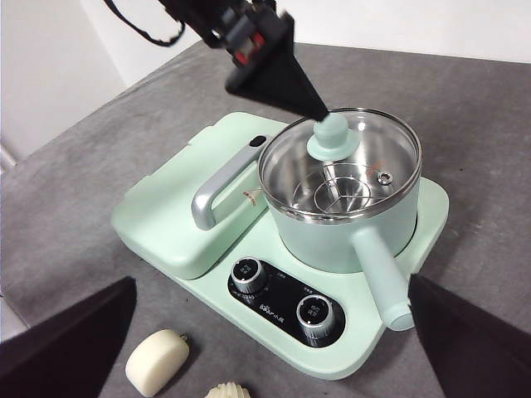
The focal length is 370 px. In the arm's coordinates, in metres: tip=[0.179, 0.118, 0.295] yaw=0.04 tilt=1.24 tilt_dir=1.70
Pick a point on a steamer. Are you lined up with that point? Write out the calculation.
Steamer: at (344, 194)
Where the gripper would land if lowered straight down: below the image
Gap right in the image ≈ 0.033 m
Gap up in the image ≈ 0.211 m
Image right, in the arm's axes = (cos(yaw), sin(yaw)) = (cos(0.04), sin(0.04)) = (0.999, 0.040)
Image up, in the arm's axes = (-sin(yaw), cos(yaw)) = (-0.040, 0.999)
Move = gap right * image right + gap up * image up = 0.033 * (0.999, 0.040) + 0.211 * (-0.040, 0.999) = (0.025, 0.212) m
New position = tip + move = (0.179, 0.118) + (0.025, 0.212) = (0.204, 0.330) m
Distance to move = sqrt(0.025^2 + 0.212^2) = 0.213 m
Lined up (within 0.02 m)? 0.213 >= 0.02, so no
